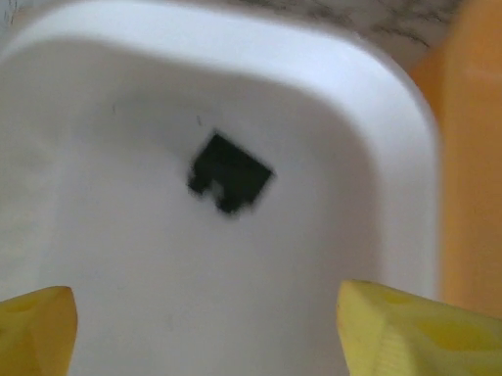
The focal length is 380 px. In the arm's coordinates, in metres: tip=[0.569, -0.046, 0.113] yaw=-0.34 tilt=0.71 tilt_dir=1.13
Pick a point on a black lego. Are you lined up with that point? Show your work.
Black lego: pixel (228, 171)
Where the gripper would land if lowered straight down: (190, 284)
Gap right in the picture ≈ 0.015 m
Gap up in the picture ≈ 0.045 m
Picture right, in the arm's axes = (cos(yaw), sin(yaw)) = (cos(-0.34), sin(-0.34)) = (0.943, -0.333)
Picture up, in the arm's axes = (-sin(yaw), cos(yaw)) = (0.333, 0.943)
Move = gap right · picture right + gap up · picture up = 0.015 · (0.943, -0.333) + 0.045 · (0.333, 0.943) = (0.029, 0.037) m
New position = tip + move = (0.569, -0.046) + (0.029, 0.037) = (0.598, -0.009) m
Distance to move = √(0.029² + 0.037²) = 0.047 m
Lined up (within 0.02 m)? 0.047 ≥ 0.02, so no
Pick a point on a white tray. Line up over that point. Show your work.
White tray: pixel (352, 95)
Where the gripper would land if lowered straight down: (190, 284)
Gap right in the picture ≈ 0.063 m
Gap up in the picture ≈ 0.072 m
Picture right, in the arm's axes = (cos(yaw), sin(yaw)) = (cos(-0.34), sin(-0.34)) = (0.943, -0.333)
Picture up, in the arm's axes = (-sin(yaw), cos(yaw)) = (0.333, 0.943)
Move = gap right · picture right + gap up · picture up = 0.063 · (0.943, -0.333) + 0.072 · (0.333, 0.943) = (0.083, 0.047) m
New position = tip + move = (0.569, -0.046) + (0.083, 0.047) = (0.652, 0.001) m
Distance to move = √(0.083² + 0.047²) = 0.095 m
Already lined up (within 0.02 m)? 0.095 ≥ 0.02, so no
